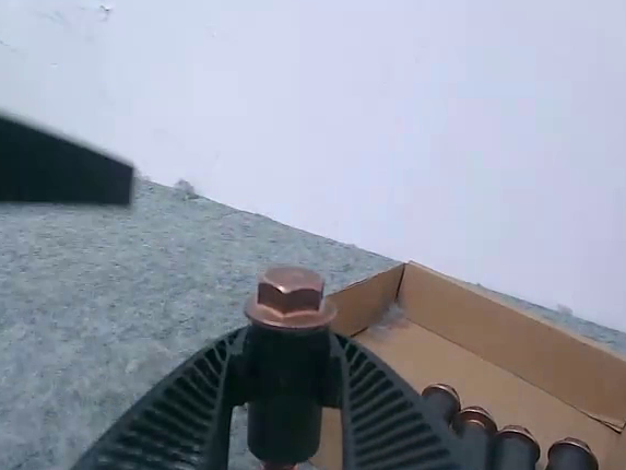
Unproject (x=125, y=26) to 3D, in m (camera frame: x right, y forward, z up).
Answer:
(-0.211, 0.561, 0.234)

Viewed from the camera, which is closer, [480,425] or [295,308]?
[295,308]

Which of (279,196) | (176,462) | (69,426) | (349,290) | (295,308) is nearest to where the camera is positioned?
(176,462)

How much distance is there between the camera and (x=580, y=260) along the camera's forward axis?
412 mm

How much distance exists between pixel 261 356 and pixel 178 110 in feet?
1.626

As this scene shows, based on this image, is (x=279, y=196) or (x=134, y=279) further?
(x=279, y=196)

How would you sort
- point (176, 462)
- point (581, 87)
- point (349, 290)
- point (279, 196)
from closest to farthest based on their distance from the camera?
1. point (176, 462)
2. point (349, 290)
3. point (581, 87)
4. point (279, 196)

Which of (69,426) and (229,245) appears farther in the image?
(229,245)

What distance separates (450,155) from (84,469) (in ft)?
1.340

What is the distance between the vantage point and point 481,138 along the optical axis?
1.388ft

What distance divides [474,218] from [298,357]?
36.4cm

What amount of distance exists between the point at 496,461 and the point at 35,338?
244mm

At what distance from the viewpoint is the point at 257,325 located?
0.112 metres

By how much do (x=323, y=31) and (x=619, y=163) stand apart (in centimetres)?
27.7

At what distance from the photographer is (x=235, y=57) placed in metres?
0.508

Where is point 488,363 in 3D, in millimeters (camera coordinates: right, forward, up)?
(114, 317, -83)

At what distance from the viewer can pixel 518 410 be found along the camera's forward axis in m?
0.275

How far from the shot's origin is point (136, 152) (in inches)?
23.68

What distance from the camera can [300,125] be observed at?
0.494 metres

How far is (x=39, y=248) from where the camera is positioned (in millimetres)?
385

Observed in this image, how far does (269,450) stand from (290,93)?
0.418 metres

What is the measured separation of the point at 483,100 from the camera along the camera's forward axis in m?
0.415

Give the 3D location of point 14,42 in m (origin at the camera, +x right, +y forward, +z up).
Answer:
(-0.385, 0.644, 0.249)
